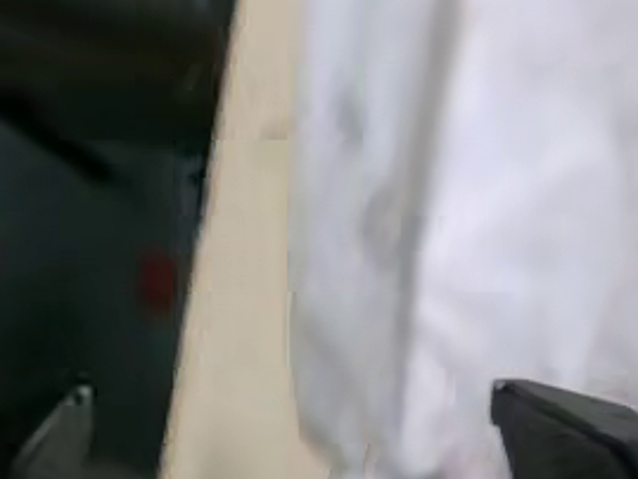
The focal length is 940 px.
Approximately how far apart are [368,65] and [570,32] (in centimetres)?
2.6

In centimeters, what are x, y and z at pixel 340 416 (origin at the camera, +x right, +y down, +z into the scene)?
(0.3, 2.2, 11.7)

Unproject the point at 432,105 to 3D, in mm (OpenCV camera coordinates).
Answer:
(14, -17, 123)

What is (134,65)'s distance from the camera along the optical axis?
42.4 cm

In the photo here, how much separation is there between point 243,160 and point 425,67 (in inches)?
1.38

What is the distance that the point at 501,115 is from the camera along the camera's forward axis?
120 mm

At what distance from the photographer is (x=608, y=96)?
0.384 ft

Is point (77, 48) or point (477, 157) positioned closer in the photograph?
point (477, 157)

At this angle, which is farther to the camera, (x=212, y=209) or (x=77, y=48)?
(x=77, y=48)

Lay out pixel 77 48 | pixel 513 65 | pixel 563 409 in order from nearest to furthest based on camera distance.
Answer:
pixel 563 409 → pixel 513 65 → pixel 77 48

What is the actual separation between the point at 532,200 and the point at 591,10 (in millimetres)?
25

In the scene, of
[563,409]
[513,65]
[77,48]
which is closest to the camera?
[563,409]

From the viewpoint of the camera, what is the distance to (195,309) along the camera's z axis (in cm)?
14.1

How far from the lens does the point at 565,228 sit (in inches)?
4.47

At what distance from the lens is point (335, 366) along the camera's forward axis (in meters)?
0.119

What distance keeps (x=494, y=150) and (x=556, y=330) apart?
0.024 m

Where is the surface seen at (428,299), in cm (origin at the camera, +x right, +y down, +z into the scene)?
(1.3, 0.7, 11.3)

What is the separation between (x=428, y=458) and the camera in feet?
0.343

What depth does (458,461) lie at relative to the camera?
0.104m

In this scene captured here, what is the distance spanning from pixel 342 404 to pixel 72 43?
0.311m

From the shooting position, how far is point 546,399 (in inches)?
3.56

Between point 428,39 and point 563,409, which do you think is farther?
point 428,39

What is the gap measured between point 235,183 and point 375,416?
0.050m
